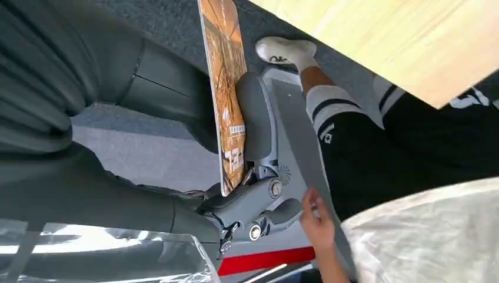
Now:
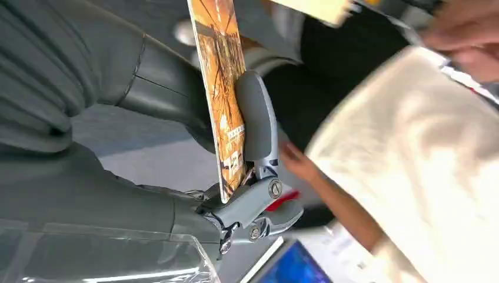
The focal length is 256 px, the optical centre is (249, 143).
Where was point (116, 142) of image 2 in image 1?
[165, 127]
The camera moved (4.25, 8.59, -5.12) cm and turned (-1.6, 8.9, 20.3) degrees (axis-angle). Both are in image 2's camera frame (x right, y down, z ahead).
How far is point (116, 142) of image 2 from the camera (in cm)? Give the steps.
Match in image 1: (165, 127)
Lens distortion: small
Without the rotation = (165, 127) rotated by (1.6, -8.9, -20.3) degrees = (117, 158)
Shift in y = 158 - 142 = 16 px
Pixels from centre = 158 - 143 = 15 px
Depth = (focal length * move down - pixels from centre * move ahead) / shift = (256 * 8.59 - 15 * (-5.12)) / 16 = (2199.04 - (-76.8)) / 16 = 2275.84 / 16 = 142.2 cm
